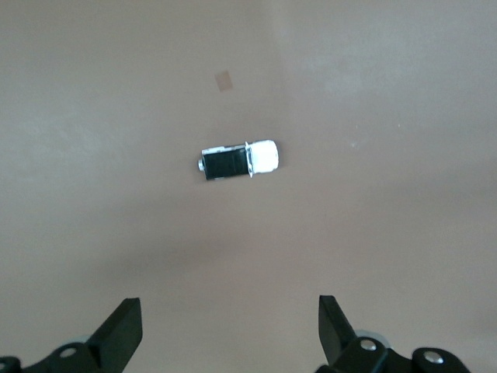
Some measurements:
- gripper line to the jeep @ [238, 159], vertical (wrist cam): up: 82 millimeters
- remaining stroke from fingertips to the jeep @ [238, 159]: 333 millimeters
